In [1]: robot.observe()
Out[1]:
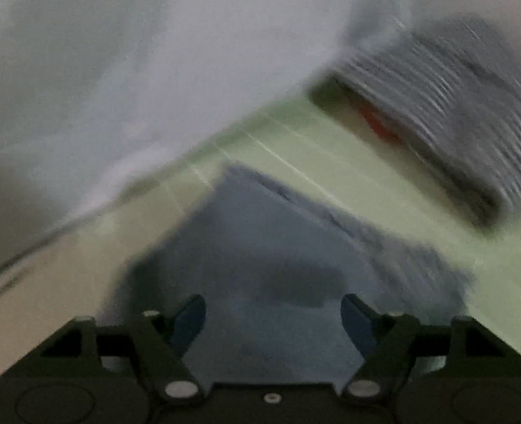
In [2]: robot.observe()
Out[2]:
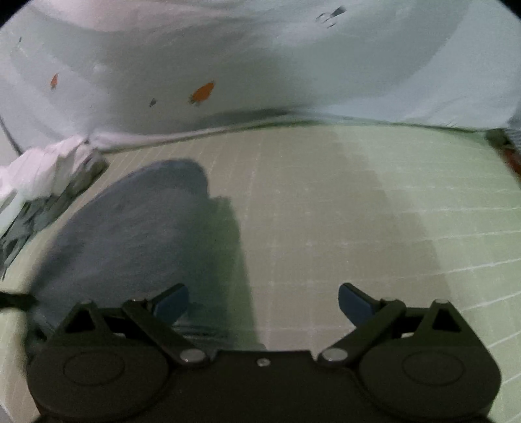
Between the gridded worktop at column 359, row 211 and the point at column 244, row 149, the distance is 9.3 inches.
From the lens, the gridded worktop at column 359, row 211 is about 10.9 inches away.
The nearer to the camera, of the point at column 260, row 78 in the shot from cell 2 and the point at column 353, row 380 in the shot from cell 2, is the point at column 353, row 380 in the shot from cell 2.
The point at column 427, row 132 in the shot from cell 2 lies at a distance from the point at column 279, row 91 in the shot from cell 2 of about 12.4 inches.
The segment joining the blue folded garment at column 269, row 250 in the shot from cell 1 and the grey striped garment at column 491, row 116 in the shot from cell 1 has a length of 9.1 inches.
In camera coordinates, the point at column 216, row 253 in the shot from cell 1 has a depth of 10.0 inches.
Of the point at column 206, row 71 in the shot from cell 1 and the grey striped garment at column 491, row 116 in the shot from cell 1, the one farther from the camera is the point at column 206, row 71 in the shot from cell 1.
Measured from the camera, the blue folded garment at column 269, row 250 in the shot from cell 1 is 9.5 inches away.
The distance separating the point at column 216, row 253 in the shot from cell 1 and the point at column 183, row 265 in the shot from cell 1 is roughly 1.2 inches.
